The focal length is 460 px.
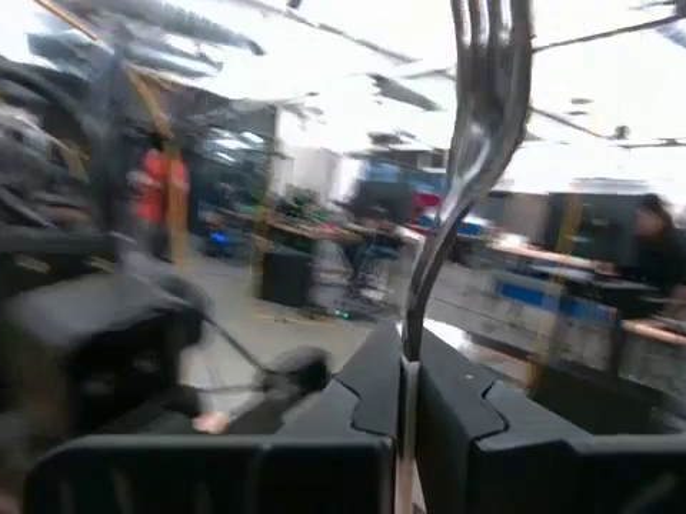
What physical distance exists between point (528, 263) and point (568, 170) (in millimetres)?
986

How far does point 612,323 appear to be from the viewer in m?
2.622

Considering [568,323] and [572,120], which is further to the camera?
[572,120]

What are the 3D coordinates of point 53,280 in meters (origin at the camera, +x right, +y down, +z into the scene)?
(-0.135, 0.011, 0.222)

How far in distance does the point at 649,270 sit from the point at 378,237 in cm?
273.8

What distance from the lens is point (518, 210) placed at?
4.482 meters

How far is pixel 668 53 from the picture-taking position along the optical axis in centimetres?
360.3

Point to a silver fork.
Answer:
[476,129]

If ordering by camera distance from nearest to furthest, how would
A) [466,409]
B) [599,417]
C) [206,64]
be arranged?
1. [466,409]
2. [599,417]
3. [206,64]

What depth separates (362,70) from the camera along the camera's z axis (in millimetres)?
4585

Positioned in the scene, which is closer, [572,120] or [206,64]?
[572,120]

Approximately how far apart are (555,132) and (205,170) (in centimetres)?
364.7

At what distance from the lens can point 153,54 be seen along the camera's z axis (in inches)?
172.17

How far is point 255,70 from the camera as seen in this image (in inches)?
181.28

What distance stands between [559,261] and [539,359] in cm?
86.1

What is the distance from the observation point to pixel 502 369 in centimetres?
367.2

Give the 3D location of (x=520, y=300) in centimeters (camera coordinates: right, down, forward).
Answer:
(177.8, 43.5, 453.7)

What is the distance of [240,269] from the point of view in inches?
214.39
